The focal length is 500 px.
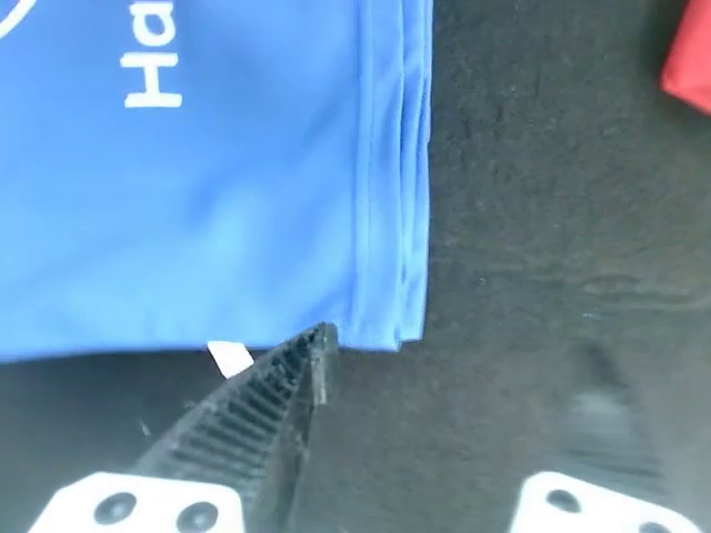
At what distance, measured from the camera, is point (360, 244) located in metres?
0.192

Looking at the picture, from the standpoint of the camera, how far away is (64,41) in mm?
176

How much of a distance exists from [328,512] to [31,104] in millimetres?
204

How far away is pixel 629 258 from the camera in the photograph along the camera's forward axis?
0.198 meters

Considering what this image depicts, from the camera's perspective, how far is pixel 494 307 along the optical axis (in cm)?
20.6

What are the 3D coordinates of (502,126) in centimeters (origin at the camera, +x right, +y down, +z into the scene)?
(5.2, -5.4, 19.2)

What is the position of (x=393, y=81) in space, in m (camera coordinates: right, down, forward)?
(0.010, -0.068, 0.183)

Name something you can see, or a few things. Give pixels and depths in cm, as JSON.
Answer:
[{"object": "small white tag", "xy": [230, 358], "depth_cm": 20.5}]

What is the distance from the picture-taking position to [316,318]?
0.631 ft

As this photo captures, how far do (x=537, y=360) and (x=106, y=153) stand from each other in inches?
7.30

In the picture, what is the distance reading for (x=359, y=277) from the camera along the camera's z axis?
0.637 ft

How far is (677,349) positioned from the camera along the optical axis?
0.670 feet

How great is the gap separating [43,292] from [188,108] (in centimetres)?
8.7

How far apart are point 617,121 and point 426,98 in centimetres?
7.2

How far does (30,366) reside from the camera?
224 millimetres
